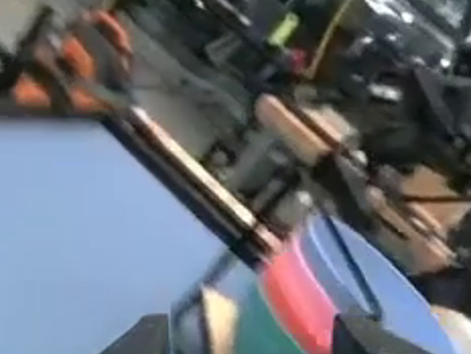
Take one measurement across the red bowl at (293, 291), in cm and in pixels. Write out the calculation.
True span ≈ 3.7 cm
Opposite edges: (276, 318), (324, 290)
Span in the image = √((324 − 276)² + (318 − 290)²) = 56 px
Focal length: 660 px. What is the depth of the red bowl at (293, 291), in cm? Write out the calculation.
Depth = focal length × true span / span in the image = 660 × 3.7 / 56 = 43.6 cm
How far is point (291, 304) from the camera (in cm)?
44.1
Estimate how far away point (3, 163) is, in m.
0.616
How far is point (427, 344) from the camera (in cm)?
43.1
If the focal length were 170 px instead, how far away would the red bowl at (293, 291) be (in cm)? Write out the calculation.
Depth = focal length × true span / span in the image = 170 × 3.7 / 56 = 11.2 cm
